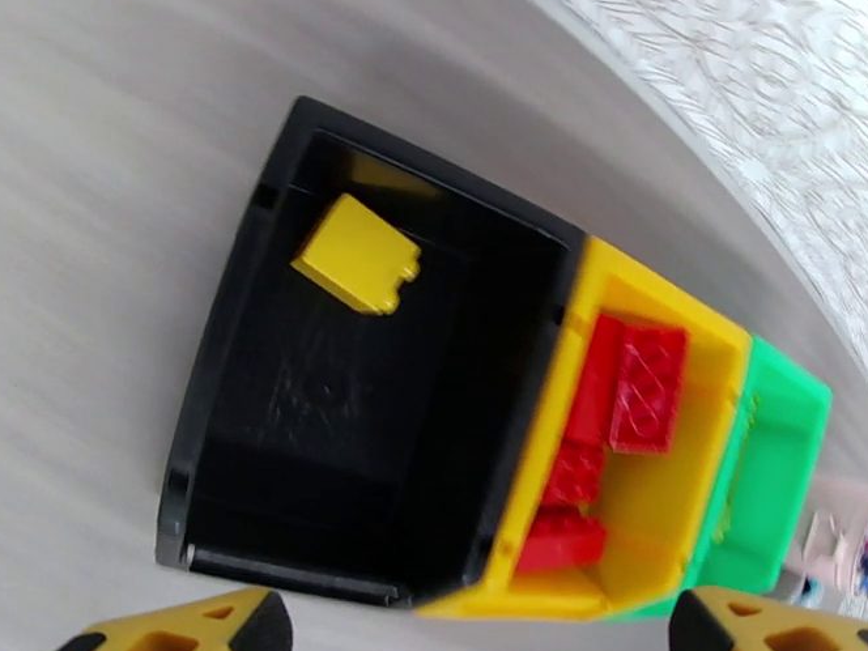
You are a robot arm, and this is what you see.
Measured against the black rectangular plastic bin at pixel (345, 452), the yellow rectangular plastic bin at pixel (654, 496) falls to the right in the image.
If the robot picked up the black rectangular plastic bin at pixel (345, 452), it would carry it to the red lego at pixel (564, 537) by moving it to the right in the frame.
